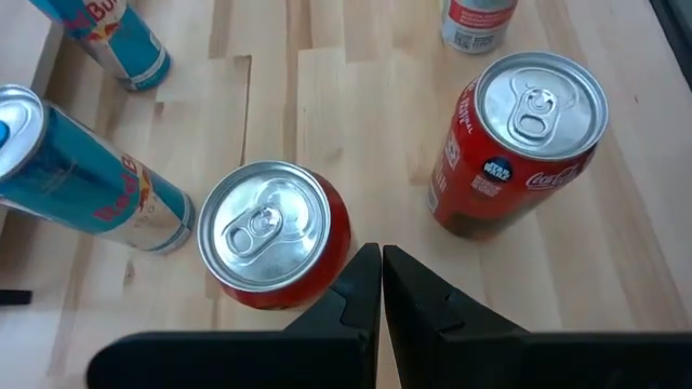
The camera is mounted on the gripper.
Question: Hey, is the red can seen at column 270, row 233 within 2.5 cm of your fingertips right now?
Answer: No

